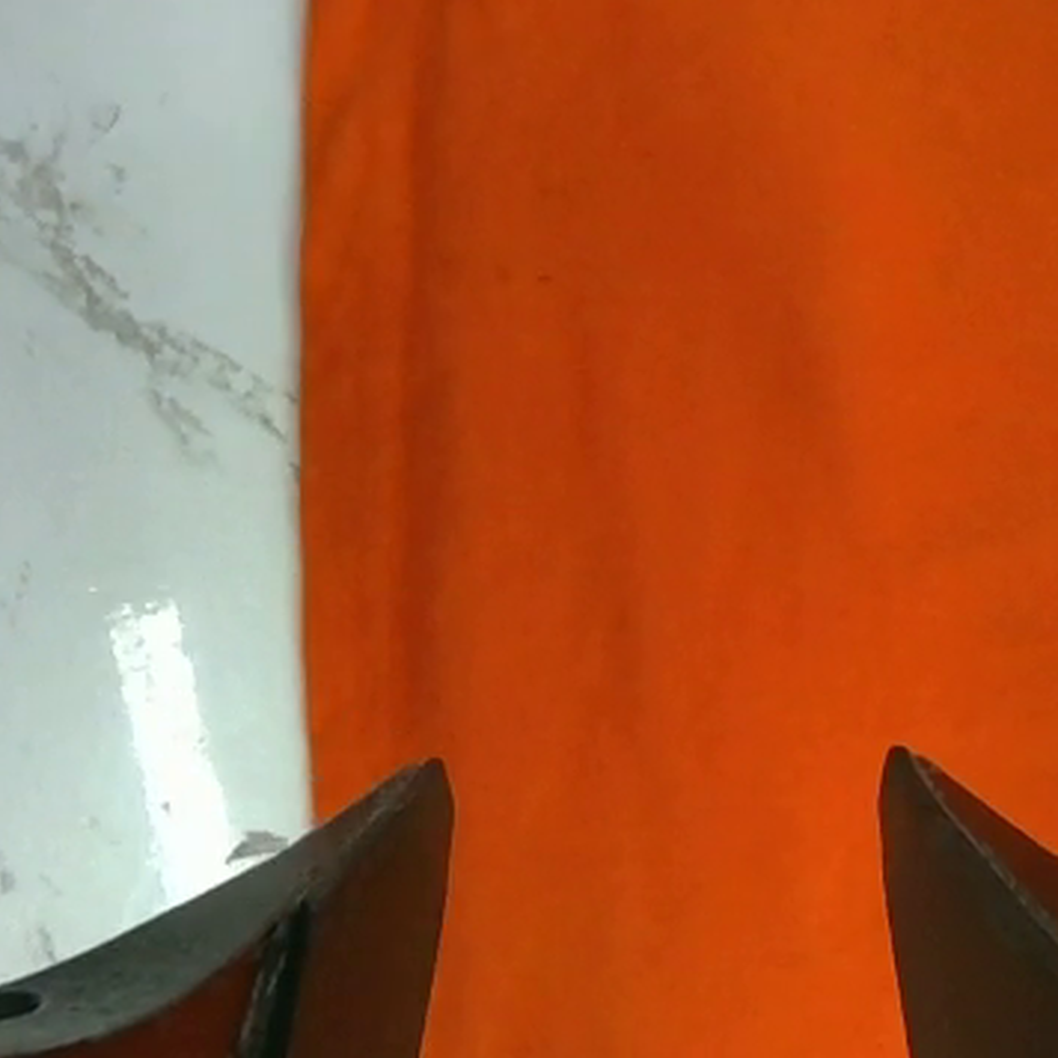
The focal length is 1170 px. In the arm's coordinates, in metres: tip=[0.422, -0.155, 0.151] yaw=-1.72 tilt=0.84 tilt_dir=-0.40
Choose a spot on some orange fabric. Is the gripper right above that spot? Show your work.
Orange fabric: at (1035, 355)
Going straight down, the gripper lands at: (518, 683)
Gap right in the image ≈ 0.134 m
Gap up in the image ≈ 0.082 m
Image right, in the arm's axes = (cos(yaw), sin(yaw)) = (cos(-1.72), sin(-1.72)) = (-0.149, -0.989)
Image up, in the arm's axes = (-sin(yaw), cos(yaw)) = (0.989, -0.149)
Move = gap right * image right + gap up * image up = 0.134 * (-0.149, -0.989) + 0.082 * (0.989, -0.149) = (0.061, -0.145) m
Goal = tip + move = (0.422, -0.155) + (0.061, -0.145) = (0.483, -0.300) m
Length of the move = sqrt(0.061^2 + (-0.145)^2) = 0.157 m
Lined up (within 0.02 m)? 0.157 >= 0.02, so no
